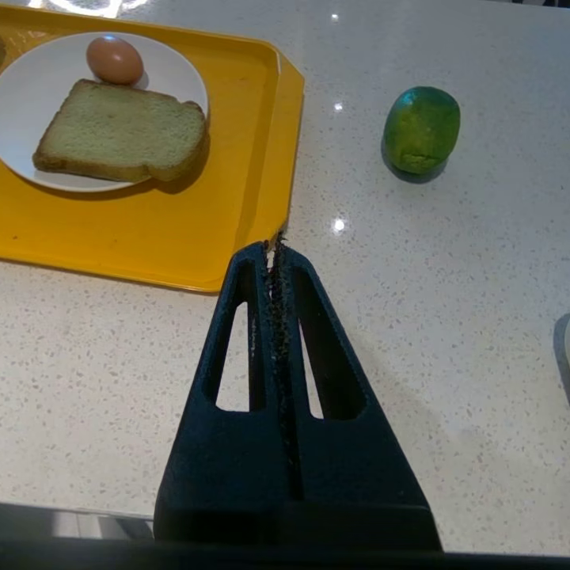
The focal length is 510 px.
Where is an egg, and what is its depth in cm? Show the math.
Pixel: (114, 58)
Edges: (86, 53), (143, 67)
Size in the image = √((143 - 86)² + (67 - 53)²) = 59 px
Actual size ≈ 5.5 cm
Distance = focal length × actual size / size in the image = 510 × 5.5 / 59 = 47.5 cm
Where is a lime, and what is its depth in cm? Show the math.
Pixel: (422, 128)
Edges: (406, 174), (435, 88)
Size in the image = √((435 - 406)² + (174 - 88)²) = 91 px
Actual size ≈ 7.5 cm
Distance = focal length × actual size / size in the image = 510 × 7.5 / 91 = 42.0 cm
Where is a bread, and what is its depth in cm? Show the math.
Pixel: (119, 132)
Edges: (50, 123), (206, 144)
Size in the image = √((206 - 50)² + (144 - 123)²) = 157 px
Actual size ≈ 14.0 cm
Distance = focal length × actual size / size in the image = 510 × 14.0 / 157 = 45.5 cm
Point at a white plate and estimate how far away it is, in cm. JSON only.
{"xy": [23, 111], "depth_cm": 46.6}
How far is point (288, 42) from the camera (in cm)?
54.5
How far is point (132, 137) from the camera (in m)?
0.432
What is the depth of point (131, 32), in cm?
52.8
